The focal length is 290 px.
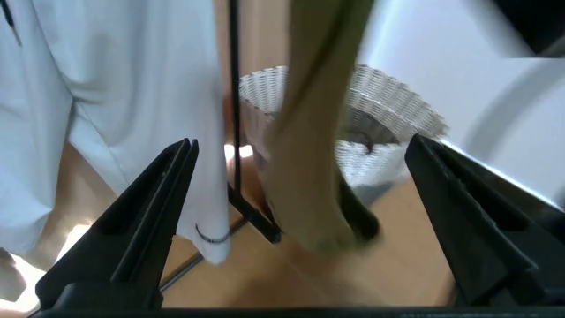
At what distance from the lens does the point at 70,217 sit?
29.48 inches

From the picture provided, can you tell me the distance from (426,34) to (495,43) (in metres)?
0.225

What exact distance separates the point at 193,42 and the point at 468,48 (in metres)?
1.060

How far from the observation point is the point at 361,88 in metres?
0.880

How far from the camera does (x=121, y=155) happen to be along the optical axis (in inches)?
19.41

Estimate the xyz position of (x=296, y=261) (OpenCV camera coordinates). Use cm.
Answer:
(5.7, 31.2, 86.6)

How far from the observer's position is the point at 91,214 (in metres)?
0.778

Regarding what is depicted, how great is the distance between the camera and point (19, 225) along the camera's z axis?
1.747 ft

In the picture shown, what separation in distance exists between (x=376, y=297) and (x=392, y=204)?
1.144 ft

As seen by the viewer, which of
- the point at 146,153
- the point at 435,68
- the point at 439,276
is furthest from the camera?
the point at 435,68

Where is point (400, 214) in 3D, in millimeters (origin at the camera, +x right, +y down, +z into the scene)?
(439, 200, 1021)

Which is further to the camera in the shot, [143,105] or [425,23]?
[425,23]

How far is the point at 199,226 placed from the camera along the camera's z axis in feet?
2.050

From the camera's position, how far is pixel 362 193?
718 millimetres

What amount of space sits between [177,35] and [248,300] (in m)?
0.710

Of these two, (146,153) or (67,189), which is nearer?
(146,153)

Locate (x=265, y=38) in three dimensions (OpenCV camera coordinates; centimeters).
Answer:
(-3.4, -34.4, 82.6)

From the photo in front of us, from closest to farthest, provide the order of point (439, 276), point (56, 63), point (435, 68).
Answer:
point (56, 63) → point (439, 276) → point (435, 68)

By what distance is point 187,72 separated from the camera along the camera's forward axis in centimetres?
35.3

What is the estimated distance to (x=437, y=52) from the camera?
1.074 metres

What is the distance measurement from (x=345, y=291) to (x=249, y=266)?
0.944 feet

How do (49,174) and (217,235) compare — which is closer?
(49,174)

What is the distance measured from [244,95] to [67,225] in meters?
0.581
